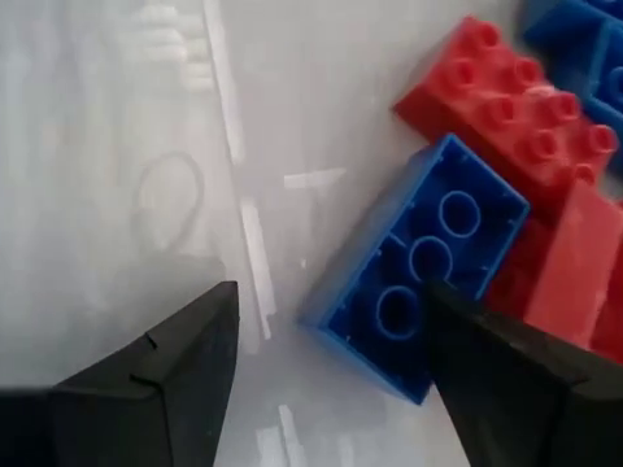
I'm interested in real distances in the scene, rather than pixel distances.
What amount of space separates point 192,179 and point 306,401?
6.9 centimetres

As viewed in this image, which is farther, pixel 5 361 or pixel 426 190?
pixel 426 190

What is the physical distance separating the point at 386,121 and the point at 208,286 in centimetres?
7.6

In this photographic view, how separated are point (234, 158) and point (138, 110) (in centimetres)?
2.9

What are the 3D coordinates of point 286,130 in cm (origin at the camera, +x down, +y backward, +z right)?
(-3.1, -12.6, -0.8)

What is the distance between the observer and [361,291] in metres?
0.11

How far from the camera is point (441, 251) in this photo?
4.42 inches

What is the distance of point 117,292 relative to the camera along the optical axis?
104 millimetres

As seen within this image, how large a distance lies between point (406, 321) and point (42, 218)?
0.10 m

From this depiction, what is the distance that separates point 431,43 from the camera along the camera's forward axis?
148 millimetres

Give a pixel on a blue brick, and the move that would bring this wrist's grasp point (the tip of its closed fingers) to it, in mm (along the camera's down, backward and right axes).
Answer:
(421,265), offset (-10, -6, 26)

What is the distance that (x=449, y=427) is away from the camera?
0.13 m

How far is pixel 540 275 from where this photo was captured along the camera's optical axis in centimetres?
10.9

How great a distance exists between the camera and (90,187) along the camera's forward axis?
0.11 meters

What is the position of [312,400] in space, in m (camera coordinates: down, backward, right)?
(0.046, -0.117, 0.000)

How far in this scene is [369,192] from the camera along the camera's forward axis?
0.13 metres

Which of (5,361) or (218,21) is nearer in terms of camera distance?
(5,361)

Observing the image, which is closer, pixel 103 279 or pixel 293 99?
pixel 103 279
